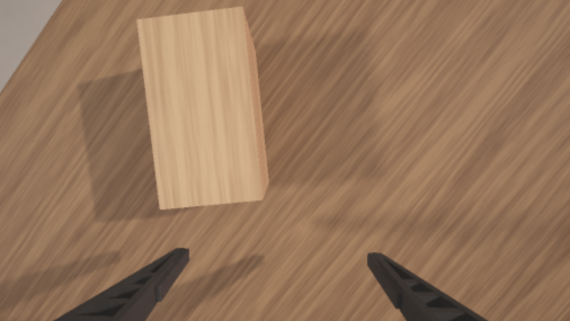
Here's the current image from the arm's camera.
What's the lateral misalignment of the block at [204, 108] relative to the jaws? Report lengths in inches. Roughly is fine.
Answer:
1 inch to the left
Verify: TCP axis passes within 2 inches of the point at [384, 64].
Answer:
No
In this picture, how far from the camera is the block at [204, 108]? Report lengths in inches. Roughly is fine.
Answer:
About 5 inches
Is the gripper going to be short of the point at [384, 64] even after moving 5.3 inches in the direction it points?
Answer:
No
